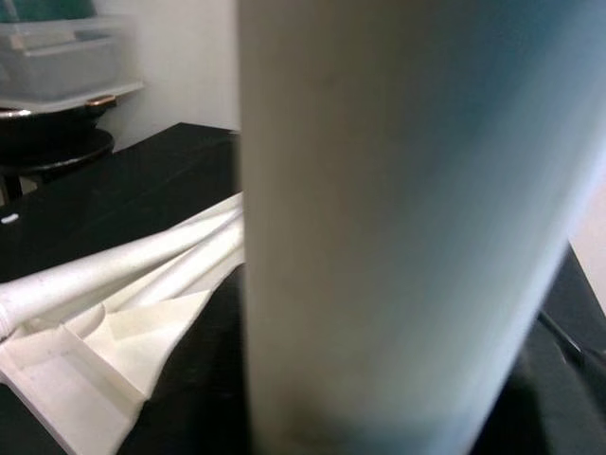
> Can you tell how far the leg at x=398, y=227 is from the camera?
Around 0.051 m
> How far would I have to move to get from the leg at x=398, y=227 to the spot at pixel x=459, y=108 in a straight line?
Around 0.016 m
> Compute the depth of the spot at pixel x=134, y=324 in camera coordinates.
Around 0.344 m
